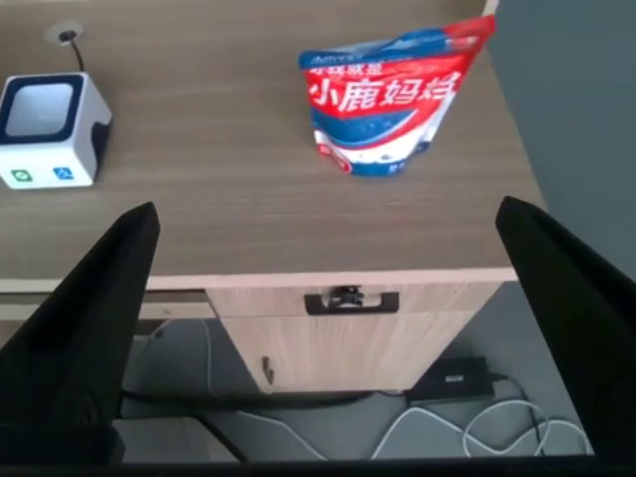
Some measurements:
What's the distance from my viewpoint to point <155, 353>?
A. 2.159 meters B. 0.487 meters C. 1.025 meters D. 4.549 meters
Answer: C
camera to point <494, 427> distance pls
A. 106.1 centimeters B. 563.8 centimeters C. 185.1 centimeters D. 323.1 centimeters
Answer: A
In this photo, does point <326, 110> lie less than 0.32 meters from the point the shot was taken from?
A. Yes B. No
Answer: B
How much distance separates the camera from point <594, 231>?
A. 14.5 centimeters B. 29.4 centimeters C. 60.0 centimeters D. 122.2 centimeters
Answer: D
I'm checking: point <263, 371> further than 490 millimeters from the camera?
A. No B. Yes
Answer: B
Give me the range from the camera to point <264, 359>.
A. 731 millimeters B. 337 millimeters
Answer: A
